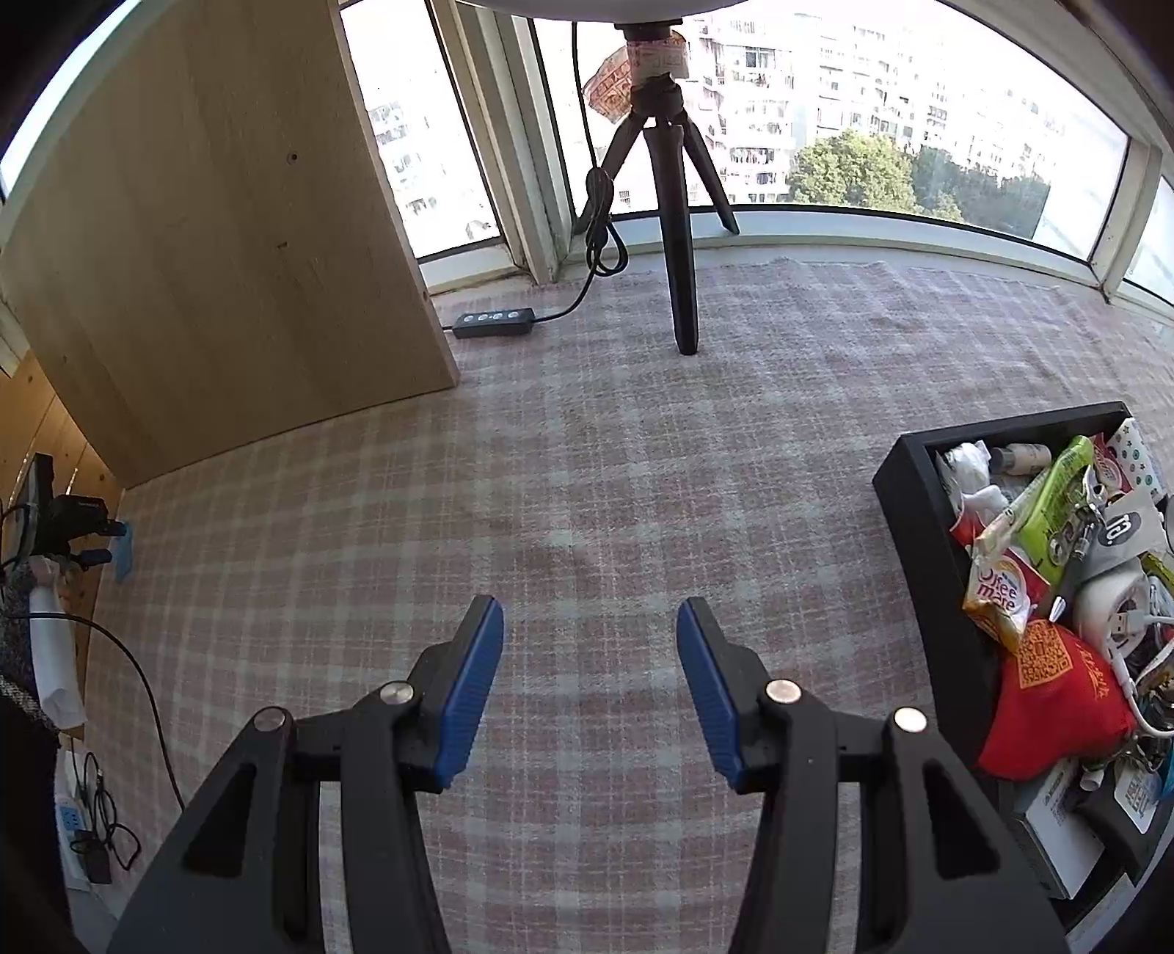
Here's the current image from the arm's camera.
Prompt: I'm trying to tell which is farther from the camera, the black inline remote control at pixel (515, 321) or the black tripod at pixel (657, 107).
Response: My answer is the black inline remote control.

